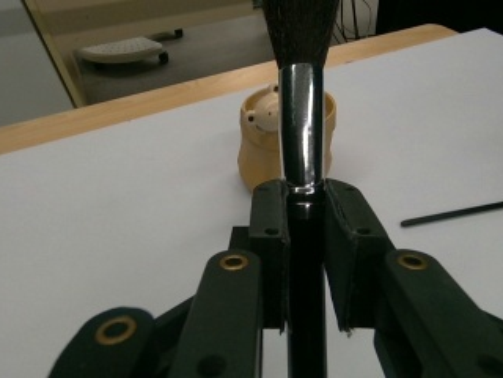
Q1. Longest visible extent of the silver ferrule at column 299, row 76? Roughly is fine. Don't use digits.
A1. four centimetres

Q2. Range to the silver ferrule at column 299, row 76? Roughly is fine. Don't use digits.
A2. nine centimetres

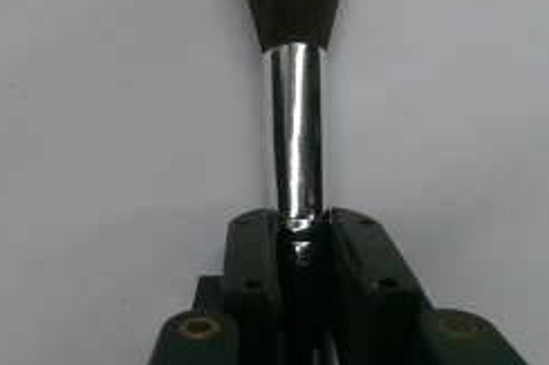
Q3. Range to the silver ferrule at column 294, row 72? Roughly is fine. Don't use digits.
A3. nine centimetres

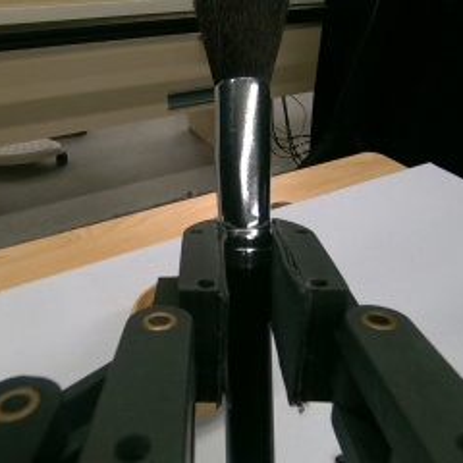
Q4. Range to the silver ferrule at column 240, row 93? Roughly is fine. Don't use digits.
A4. nine centimetres

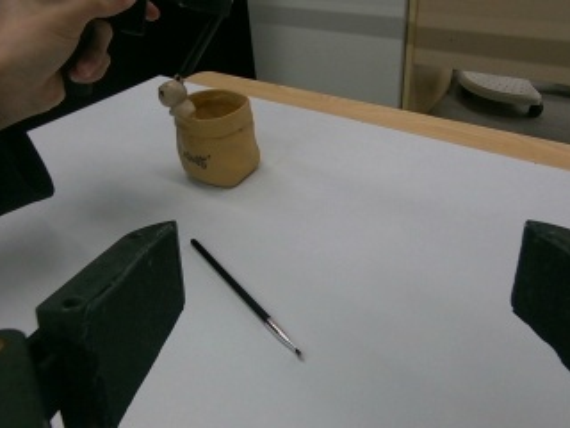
Q5. Range to the tan pot at column 218, row 147? Roughly is fine. Don't use digits.
A5. thirty-seven centimetres

